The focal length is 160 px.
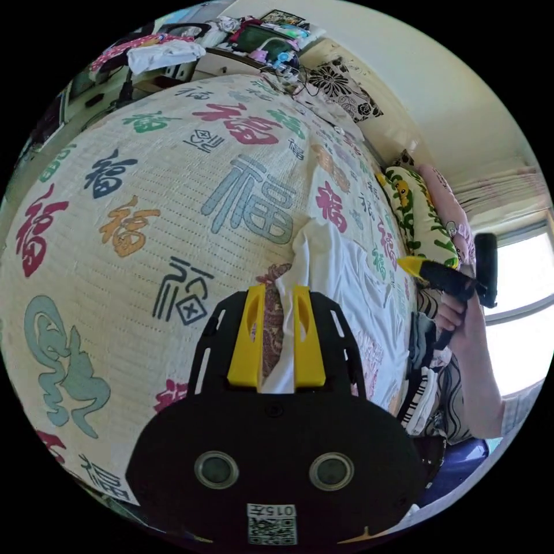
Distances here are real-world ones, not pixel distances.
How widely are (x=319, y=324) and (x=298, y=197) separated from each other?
29.6cm

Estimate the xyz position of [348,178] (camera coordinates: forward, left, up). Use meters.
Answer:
(0.521, -0.268, 0.409)

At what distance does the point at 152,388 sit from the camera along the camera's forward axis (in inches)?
4.67

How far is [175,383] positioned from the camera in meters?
0.135

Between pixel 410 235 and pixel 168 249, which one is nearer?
pixel 168 249

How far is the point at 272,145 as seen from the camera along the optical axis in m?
0.298

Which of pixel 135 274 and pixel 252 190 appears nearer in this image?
pixel 135 274

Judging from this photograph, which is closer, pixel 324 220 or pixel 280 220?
pixel 280 220

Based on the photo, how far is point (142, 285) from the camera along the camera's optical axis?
0.136m

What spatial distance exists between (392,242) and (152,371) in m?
0.936

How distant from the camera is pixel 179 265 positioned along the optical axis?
163mm

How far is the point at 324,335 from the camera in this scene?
80mm

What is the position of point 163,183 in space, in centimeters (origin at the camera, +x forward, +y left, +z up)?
(16.0, 15.7, 13.4)

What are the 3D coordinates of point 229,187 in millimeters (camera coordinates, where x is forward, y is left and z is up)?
(217, 77, 146)

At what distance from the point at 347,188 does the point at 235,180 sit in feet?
1.409

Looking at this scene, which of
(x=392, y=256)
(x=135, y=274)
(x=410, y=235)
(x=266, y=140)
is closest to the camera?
(x=135, y=274)

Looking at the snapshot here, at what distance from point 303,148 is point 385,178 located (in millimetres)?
916

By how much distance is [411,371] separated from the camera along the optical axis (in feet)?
2.082

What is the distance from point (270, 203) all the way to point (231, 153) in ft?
0.408

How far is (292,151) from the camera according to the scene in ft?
1.112

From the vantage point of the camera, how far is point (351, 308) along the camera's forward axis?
342 millimetres

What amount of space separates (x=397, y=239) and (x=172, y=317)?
1.105 metres

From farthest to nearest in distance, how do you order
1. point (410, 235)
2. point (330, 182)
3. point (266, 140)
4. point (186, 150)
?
point (410, 235), point (330, 182), point (266, 140), point (186, 150)
